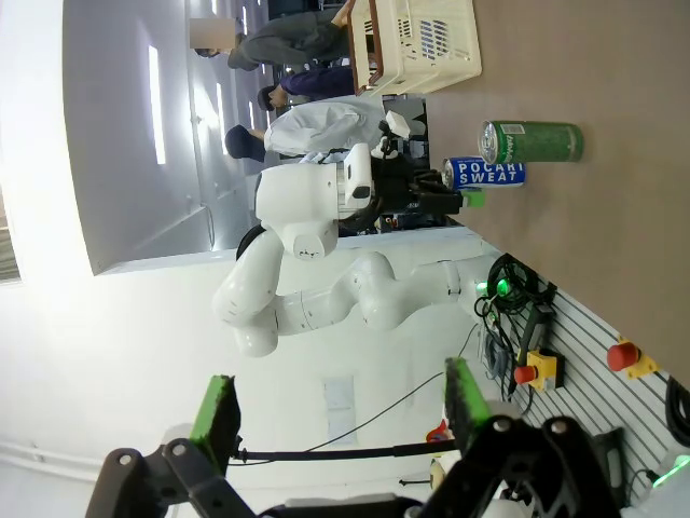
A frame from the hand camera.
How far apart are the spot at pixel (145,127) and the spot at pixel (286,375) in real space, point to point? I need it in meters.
The estimated distance from the spot at pixel (286,375) to the spot at pixel (145,127) is 2.203 m.
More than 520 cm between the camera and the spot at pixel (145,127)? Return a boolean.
false
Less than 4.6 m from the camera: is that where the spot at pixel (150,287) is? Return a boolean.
true
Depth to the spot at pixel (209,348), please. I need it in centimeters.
Seen from the camera, the spot at pixel (209,348) lies at a depth of 206.0 cm.
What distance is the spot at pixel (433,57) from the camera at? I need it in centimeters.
Measured from the camera, the spot at pixel (433,57) is 63.5 cm away.
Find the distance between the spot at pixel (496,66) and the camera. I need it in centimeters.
The depth of the spot at pixel (496,66) is 59.3 cm.
